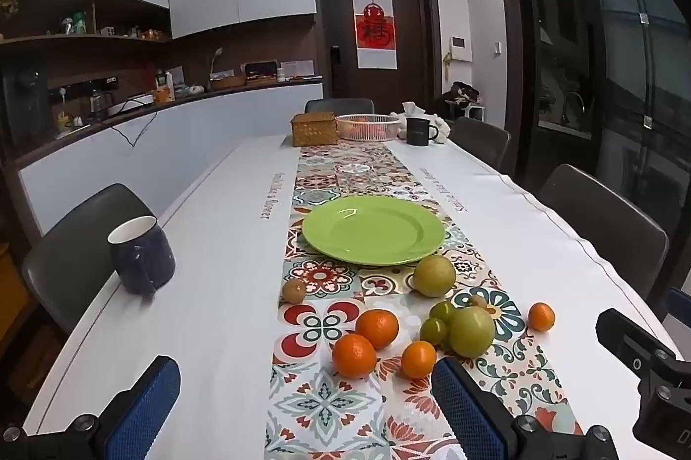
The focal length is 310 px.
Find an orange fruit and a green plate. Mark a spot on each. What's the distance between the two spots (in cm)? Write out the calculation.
Orange fruit: pixel (379, 325), depth ≈ 27.3 cm
Green plate: pixel (359, 229), depth ≈ 47.6 cm
Offset in the image plane ≈ 11.9 cm
Depth offset = 47.6 - 27.3 = 20.3 cm
Total distance = √(offset in the image plane² + depth offset²) = √(11.9² + 20.3²) = 23.5 cm
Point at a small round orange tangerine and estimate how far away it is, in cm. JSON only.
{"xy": [417, 361], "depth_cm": 24.3}
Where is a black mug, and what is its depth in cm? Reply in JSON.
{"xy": [142, 256], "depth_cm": 35.6}
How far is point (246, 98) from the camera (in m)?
1.844
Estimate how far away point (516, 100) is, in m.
1.417
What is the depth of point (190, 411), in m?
0.246
